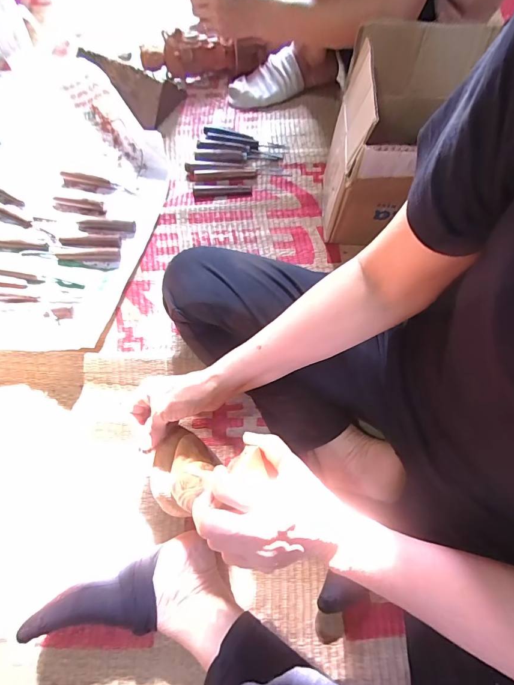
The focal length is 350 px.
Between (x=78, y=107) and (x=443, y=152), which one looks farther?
(x=78, y=107)

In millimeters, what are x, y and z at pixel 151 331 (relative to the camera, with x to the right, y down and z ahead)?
(-171, -15, 565)

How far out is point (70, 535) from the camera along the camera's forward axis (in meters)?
0.443

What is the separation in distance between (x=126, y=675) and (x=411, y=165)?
2.292ft

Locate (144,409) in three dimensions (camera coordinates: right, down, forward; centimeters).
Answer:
(-13.6, 8.2, 41.4)

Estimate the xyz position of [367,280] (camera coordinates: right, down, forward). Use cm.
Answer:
(10.2, -5.6, 34.3)

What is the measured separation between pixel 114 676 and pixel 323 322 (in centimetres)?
47.1

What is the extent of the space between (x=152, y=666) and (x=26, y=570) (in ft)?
0.654

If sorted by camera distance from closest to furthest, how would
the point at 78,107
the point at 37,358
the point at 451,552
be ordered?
the point at 451,552, the point at 37,358, the point at 78,107

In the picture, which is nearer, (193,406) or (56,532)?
(193,406)

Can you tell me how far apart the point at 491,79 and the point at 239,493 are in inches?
11.66

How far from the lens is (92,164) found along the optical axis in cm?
67.9

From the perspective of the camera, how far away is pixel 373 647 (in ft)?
1.317

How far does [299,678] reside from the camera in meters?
0.316

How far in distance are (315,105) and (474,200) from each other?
0.697 metres

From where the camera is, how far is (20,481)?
0.471 metres

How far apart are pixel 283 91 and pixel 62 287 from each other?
1.938 feet

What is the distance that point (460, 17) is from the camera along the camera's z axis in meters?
0.674

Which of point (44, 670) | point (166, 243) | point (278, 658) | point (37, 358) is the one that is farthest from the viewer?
point (166, 243)

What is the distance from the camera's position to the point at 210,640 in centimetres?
34.2

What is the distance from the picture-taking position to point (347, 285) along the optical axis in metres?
0.354

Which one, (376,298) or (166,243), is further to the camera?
(166,243)

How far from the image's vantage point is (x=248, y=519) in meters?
0.269
